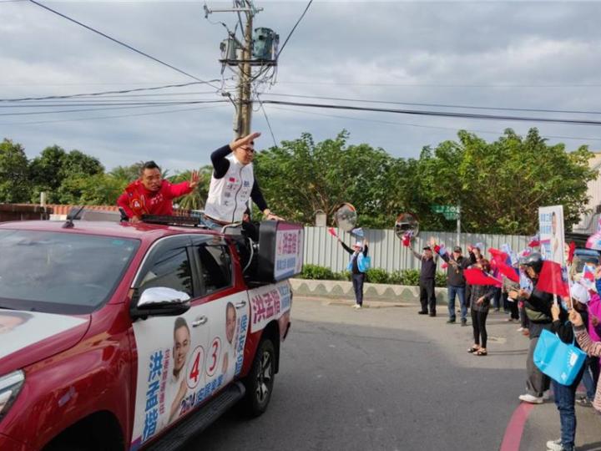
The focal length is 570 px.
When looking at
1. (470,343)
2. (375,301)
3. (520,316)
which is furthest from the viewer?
(375,301)

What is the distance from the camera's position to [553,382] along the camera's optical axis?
4833 millimetres

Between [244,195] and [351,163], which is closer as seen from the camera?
[244,195]

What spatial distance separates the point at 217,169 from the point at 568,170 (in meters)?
16.7

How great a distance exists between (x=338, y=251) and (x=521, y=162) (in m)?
6.64

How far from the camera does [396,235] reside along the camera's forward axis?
18.3 meters

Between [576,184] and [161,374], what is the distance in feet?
61.2

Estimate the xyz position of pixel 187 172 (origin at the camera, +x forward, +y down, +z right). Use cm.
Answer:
(4479, -408, -868)

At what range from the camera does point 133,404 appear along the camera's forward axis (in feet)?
10.5

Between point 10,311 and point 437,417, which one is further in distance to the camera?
point 437,417

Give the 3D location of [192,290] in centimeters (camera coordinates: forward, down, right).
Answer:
(422, 47, -78)

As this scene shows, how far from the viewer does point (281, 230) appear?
5.54 meters

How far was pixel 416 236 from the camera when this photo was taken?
18099 millimetres

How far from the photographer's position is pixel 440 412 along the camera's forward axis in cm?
600

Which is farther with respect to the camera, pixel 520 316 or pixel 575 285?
pixel 520 316

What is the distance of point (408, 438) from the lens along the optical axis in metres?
5.18

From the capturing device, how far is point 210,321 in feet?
14.0

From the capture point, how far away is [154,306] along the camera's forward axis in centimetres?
317

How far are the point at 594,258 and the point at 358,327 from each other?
190 inches

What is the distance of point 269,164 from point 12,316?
16912 millimetres

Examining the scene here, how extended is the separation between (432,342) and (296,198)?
10250 millimetres

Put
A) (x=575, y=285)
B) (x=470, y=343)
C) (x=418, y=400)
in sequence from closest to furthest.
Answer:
(x=575, y=285) < (x=418, y=400) < (x=470, y=343)

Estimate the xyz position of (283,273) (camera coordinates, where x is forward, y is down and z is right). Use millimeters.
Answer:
(5612, 467, -164)
